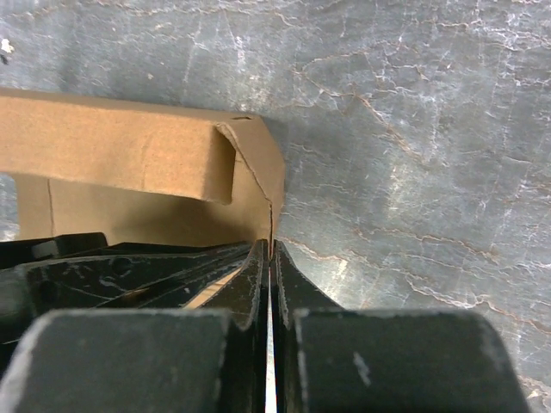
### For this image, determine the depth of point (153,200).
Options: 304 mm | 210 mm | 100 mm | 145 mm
210 mm

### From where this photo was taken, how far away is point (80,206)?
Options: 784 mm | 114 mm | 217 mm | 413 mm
217 mm

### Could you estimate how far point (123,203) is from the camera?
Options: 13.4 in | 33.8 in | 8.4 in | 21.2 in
8.4 in

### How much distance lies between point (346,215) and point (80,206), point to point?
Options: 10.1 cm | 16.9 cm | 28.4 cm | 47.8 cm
16.9 cm

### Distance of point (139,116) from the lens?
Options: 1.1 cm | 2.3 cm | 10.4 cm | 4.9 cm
10.4 cm

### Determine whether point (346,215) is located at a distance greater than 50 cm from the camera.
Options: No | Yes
No

